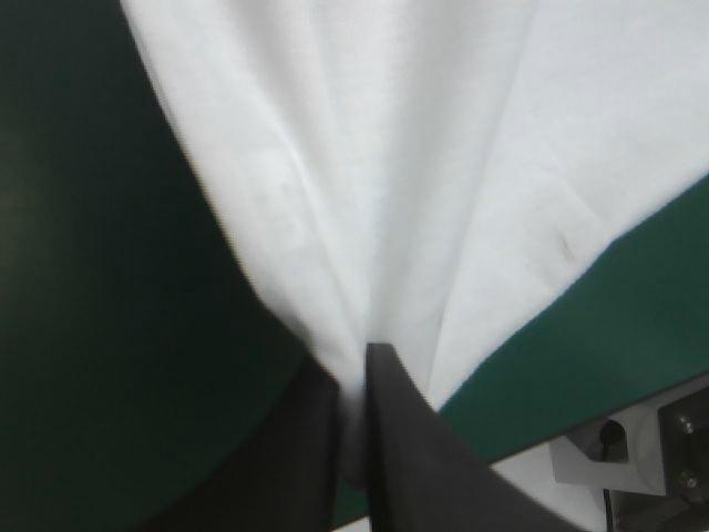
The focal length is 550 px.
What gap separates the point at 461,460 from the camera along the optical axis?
0.074 meters

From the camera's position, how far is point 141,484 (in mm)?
164

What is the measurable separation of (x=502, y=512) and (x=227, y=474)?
34mm

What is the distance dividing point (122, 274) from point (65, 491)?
0.069 metres

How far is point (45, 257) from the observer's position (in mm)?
138

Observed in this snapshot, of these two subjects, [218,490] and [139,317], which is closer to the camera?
[218,490]

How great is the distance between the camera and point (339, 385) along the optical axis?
0.322 feet

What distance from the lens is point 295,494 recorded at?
2.56 inches

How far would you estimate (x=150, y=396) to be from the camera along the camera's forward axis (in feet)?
0.512

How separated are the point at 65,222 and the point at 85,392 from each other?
49mm

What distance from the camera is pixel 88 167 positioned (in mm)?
134

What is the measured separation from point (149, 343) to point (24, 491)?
0.056 metres

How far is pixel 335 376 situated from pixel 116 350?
79mm

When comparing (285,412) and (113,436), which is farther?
(113,436)

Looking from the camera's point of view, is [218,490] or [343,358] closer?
[218,490]

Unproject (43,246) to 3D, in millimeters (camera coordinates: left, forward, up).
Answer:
(76, 137, -2)

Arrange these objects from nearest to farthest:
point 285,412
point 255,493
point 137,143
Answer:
point 255,493, point 285,412, point 137,143

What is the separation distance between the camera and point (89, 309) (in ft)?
0.475

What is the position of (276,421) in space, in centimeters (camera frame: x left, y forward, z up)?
(1.1, 8.4, -2.8)

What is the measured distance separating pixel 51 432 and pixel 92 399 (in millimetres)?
14

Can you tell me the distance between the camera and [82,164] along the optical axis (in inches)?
5.25

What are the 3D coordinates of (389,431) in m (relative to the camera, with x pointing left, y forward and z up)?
(-0.006, 0.082, -0.029)

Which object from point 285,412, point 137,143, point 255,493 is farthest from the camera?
point 137,143
